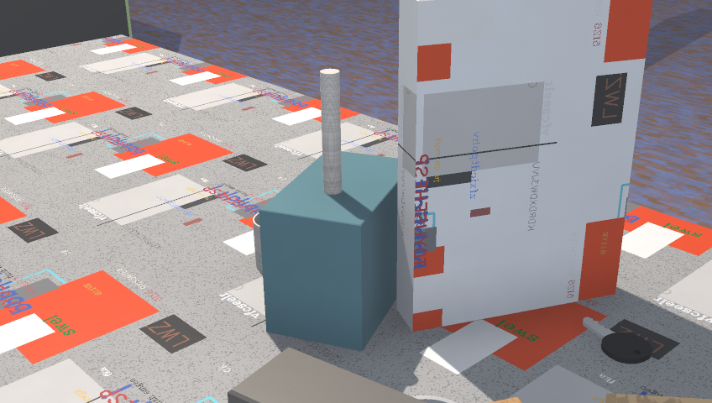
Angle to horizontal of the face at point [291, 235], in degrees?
90

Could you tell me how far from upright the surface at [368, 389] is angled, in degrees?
90

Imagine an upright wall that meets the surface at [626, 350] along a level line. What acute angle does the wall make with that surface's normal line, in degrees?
0

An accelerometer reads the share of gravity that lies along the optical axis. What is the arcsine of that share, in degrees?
24

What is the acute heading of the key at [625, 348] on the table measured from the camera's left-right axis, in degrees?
63

